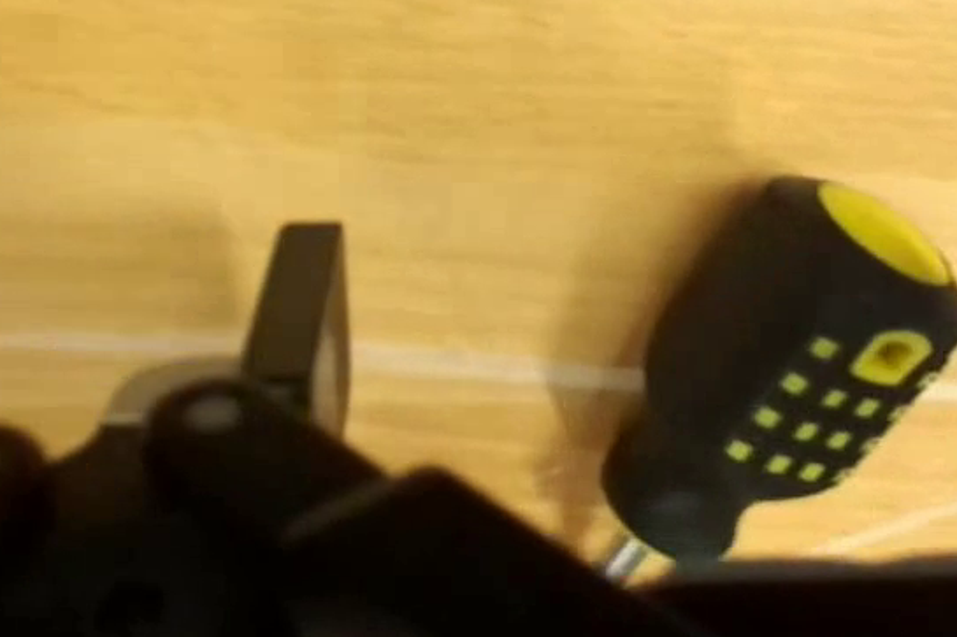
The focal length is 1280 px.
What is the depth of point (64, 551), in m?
0.10
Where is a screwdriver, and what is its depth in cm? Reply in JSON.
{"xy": [771, 383], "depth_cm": 18.6}
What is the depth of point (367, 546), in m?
0.09
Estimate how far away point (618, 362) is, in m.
0.20
